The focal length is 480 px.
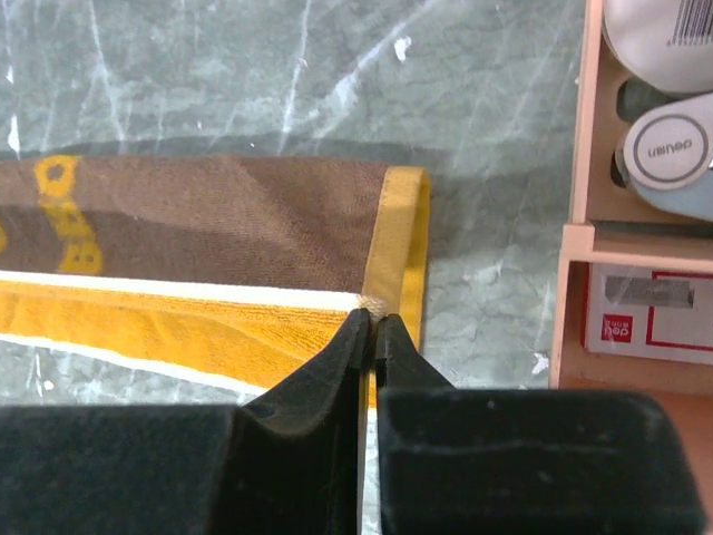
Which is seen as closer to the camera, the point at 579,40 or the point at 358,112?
the point at 579,40

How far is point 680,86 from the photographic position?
0.150 m

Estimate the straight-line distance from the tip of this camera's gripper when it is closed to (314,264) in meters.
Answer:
0.083

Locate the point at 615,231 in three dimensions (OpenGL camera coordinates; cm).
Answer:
(9.4, 1.3, -16.7)

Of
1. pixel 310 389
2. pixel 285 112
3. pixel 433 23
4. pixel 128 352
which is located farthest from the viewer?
pixel 128 352

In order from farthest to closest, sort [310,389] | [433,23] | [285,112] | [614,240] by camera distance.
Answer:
[285,112]
[433,23]
[614,240]
[310,389]

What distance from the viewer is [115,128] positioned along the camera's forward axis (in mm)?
284

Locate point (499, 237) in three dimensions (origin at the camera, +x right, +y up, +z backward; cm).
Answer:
(6.0, 1.2, -19.9)

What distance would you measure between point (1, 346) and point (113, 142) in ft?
0.599

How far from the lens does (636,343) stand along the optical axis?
0.546 feet

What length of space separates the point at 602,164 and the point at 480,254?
0.194 ft

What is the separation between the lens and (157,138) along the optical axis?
0.272 meters

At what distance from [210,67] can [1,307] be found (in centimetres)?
22.1

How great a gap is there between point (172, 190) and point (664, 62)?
23.0cm

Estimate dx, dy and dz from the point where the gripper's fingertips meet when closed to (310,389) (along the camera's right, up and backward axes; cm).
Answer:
(-1.5, -0.4, 6.3)

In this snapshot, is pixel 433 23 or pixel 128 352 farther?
pixel 128 352

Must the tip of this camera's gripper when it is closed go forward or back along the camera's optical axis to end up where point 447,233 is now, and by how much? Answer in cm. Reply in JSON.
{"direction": "forward", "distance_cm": 5.9}

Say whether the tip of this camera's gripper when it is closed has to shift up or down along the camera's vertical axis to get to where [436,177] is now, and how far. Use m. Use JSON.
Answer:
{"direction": "up", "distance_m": 0.057}

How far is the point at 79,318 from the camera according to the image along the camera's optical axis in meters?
0.301

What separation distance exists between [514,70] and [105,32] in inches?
8.93

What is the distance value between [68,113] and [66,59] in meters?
0.030

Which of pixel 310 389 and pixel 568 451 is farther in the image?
pixel 310 389

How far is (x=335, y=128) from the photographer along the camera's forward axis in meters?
0.225

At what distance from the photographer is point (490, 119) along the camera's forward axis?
0.195 meters

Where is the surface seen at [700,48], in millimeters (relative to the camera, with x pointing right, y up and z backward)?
(111, 71, -146)

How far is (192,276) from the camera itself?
0.853 feet

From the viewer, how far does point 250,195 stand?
0.241 metres
